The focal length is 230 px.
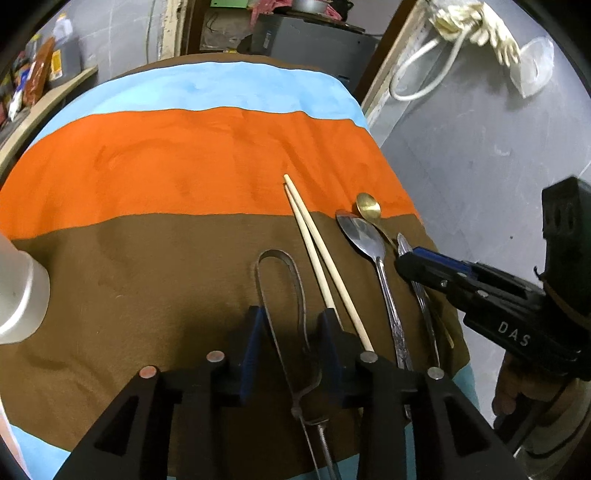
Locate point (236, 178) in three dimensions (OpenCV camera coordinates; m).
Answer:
(-0.042, -0.060, 0.161)

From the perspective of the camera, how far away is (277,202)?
0.16 m

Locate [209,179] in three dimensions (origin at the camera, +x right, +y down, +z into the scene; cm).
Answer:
(-6.1, -5.8, 15.4)

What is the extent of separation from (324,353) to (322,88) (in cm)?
35.7

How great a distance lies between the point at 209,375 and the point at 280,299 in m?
0.07

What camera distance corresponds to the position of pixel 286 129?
210 mm

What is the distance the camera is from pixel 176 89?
20.0 centimetres

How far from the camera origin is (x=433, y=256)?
144mm

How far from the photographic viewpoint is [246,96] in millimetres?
223

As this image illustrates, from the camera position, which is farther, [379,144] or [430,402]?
[379,144]

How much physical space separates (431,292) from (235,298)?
14.9 centimetres

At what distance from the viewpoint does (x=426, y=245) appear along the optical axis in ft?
0.62

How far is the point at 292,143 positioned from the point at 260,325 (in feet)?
0.57

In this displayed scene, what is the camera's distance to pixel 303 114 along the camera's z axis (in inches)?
9.18

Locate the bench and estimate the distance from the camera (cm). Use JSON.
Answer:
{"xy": [147, 266], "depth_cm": 11.3}

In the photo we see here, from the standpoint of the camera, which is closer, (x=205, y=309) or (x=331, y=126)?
(x=205, y=309)

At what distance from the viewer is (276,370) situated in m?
0.11

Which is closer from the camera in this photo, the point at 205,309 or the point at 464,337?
the point at 205,309
